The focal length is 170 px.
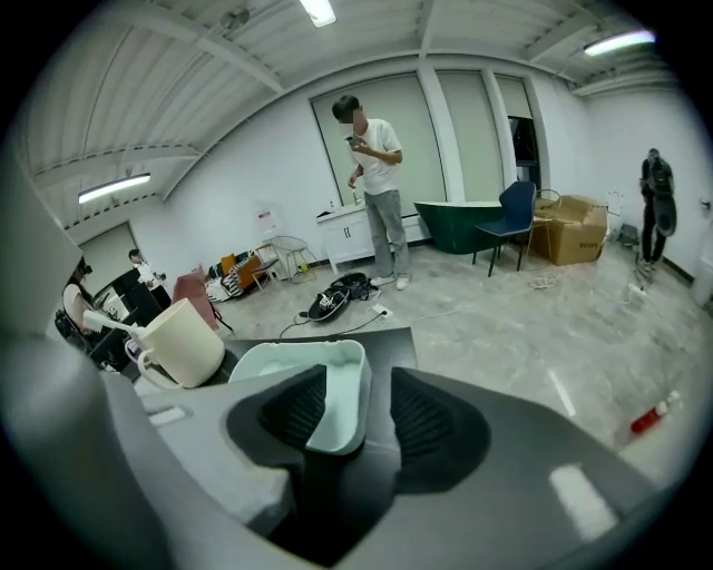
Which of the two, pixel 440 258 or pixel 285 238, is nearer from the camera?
pixel 440 258

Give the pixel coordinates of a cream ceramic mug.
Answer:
[185, 343]

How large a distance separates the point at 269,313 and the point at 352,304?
1069 millimetres

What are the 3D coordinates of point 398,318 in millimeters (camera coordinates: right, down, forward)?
(304, 260, 1240)

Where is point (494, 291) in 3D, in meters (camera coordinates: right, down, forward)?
(1.111, 0.053, 1.156)

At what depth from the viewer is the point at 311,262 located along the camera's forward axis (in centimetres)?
274.0

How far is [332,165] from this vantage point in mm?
2118

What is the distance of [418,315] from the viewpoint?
1.21m

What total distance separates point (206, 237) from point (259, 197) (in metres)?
1.69

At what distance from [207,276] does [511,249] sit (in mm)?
5603

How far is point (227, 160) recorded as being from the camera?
2.02 m

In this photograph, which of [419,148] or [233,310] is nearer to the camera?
[419,148]

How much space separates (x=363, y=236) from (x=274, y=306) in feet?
4.65

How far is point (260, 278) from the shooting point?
2957mm

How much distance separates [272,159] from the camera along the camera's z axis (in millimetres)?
2020

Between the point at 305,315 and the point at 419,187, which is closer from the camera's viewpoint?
the point at 305,315

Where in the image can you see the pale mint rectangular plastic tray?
(348,399)

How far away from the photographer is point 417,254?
6.980 feet

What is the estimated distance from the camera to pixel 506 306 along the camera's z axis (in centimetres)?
98.5
